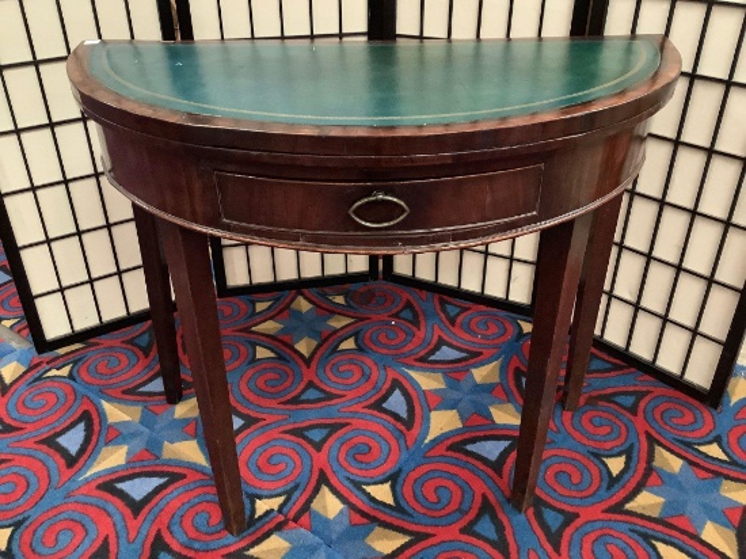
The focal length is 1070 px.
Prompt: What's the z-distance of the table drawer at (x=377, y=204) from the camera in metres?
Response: 1.47 meters from the camera.

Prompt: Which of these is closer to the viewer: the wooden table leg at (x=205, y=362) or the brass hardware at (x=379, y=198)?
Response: The brass hardware is nearer.

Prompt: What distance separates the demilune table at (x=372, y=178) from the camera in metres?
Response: The depth is 1.44 meters.

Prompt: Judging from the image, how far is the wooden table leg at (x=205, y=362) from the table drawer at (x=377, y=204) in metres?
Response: Just about 0.43 meters.

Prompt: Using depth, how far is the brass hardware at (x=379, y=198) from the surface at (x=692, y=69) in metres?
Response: Around 0.87 meters, point to point.

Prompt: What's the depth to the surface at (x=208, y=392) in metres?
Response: Approximately 1.73 meters.

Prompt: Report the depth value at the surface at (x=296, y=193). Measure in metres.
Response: Somewhere near 1.47 meters.

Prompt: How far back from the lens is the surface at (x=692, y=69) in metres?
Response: About 2.02 meters from the camera.

